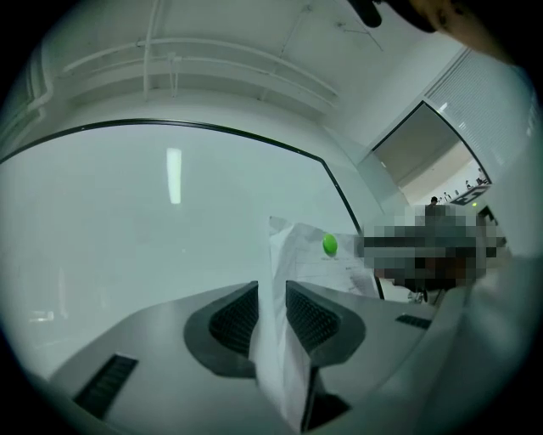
The magnet at (x=328, y=245) lies at roughly 0.179 m from the camera.
Along the camera's viewing axis, pixel (x=153, y=228) is 0.085 m out.
Along the camera's viewing axis, pixel (x=176, y=234) is 0.094 m out.
The scene depth at pixel (x=210, y=244) is 0.106 m.
The segment joining pixel (x=176, y=234) and the magnet at (x=328, y=245) has a length of 0.188 m.
